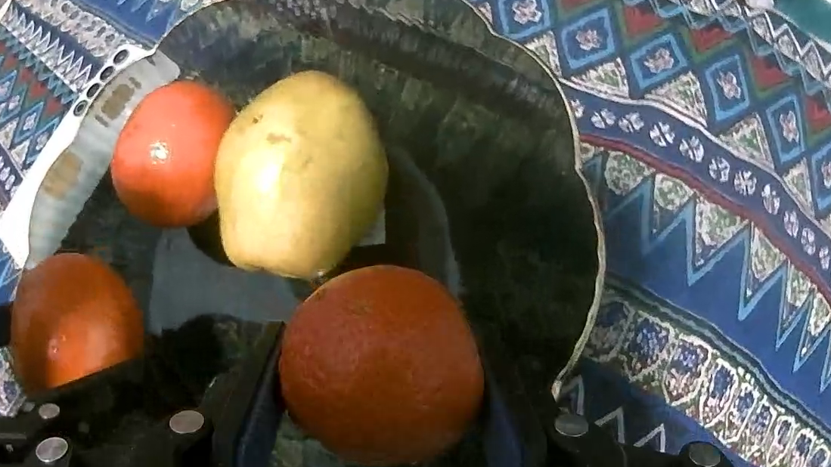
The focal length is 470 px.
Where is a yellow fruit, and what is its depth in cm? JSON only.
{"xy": [299, 171], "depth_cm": 14.8}
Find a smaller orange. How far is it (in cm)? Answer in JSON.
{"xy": [165, 151], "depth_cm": 17.5}
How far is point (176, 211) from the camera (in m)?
0.185
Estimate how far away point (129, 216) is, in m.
0.228
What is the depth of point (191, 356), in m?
0.192
